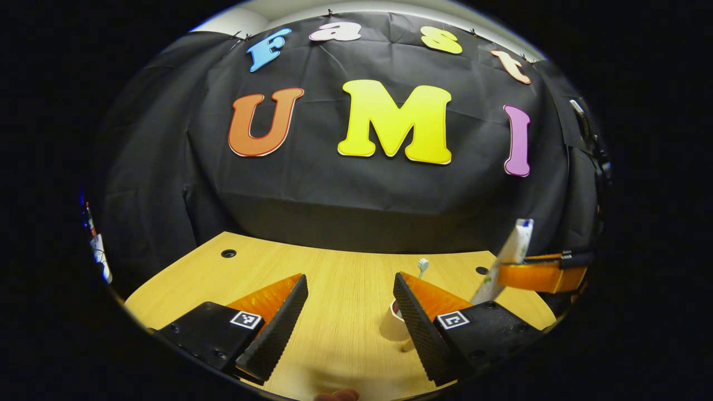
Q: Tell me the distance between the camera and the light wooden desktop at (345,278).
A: 43.6 centimetres
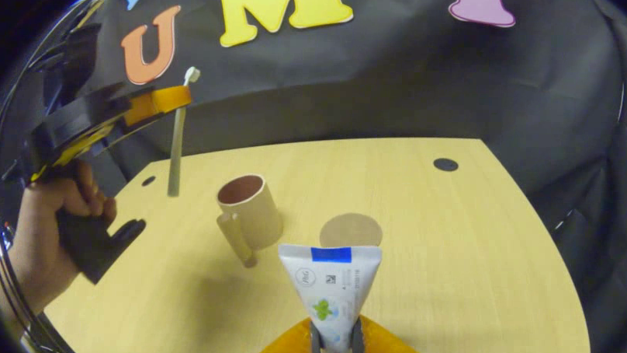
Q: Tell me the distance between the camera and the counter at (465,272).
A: 24.8 centimetres
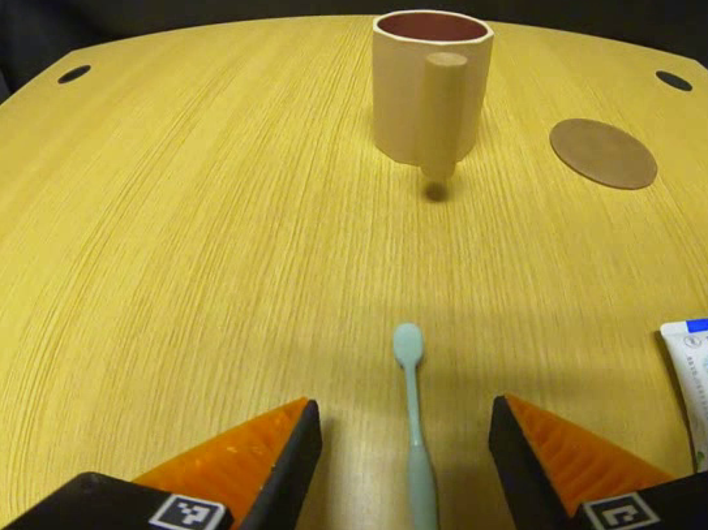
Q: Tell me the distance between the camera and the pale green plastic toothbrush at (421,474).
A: 14.2 centimetres
